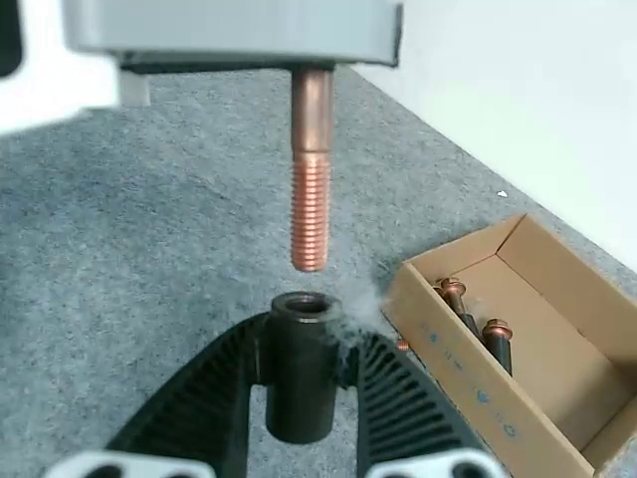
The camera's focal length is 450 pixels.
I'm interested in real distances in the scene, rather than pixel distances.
> I'd like to know the distance between the point at (195, 363) and the point at (187, 258). No need to be exact.
About 23 cm apart.
> Does the camera see the point at (69, 426) from a shorter distance than the point at (119, 229)?
Yes.
> Any idea how far the point at (140, 252) is from the point at (479, 329)? No need to be exact.
I get 25 cm.
> Which of the point at (140, 252) or the point at (567, 173) is the shorter distance from the camera?
That would be the point at (140, 252).
> If you stretched a string from the point at (567, 173) straight to the point at (69, 426), how long would it be? No need to be exact.
It's about 47 cm.
